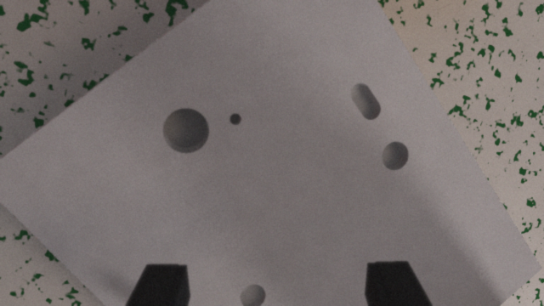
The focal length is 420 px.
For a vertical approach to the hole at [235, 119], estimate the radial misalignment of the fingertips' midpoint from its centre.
38 mm
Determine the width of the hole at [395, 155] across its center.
12 mm
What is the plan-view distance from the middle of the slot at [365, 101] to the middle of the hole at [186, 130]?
73 mm
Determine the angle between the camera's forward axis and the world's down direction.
15°
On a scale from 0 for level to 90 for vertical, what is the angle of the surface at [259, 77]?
0°
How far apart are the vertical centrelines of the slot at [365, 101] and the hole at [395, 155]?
27 mm
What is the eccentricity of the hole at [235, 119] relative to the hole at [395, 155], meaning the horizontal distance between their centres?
70 mm
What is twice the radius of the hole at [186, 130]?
17 mm
